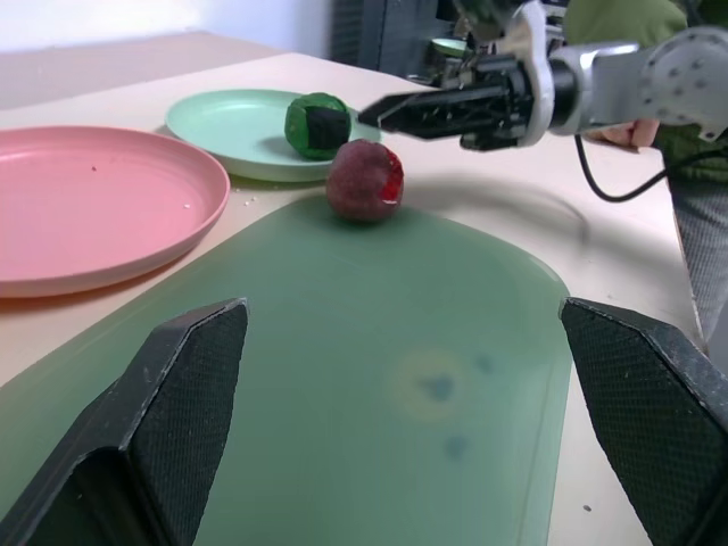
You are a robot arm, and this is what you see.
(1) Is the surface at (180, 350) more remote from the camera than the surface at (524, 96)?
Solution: no
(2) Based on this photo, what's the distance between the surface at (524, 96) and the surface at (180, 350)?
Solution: 288 mm
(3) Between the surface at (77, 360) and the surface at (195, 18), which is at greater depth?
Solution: the surface at (195, 18)
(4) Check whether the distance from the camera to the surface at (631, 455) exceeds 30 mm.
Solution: yes
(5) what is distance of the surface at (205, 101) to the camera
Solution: 456 mm
